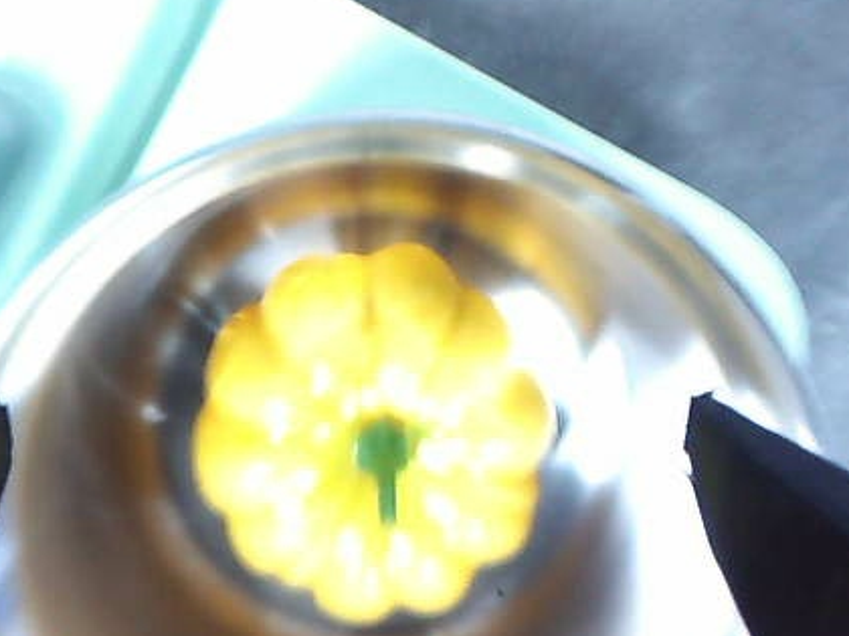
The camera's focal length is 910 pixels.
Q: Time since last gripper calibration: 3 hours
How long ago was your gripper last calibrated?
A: 3 hours ago
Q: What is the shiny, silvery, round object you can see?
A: It is a metal bowl.
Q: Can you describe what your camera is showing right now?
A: A yellow, pumpkin-shaped object with a green stem sits inside a shiny metal bowl, with dark gripper tips at the edges of the view.
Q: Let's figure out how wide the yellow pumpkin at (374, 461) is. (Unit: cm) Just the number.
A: 7.5
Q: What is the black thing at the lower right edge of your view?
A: Probably a gripper finger
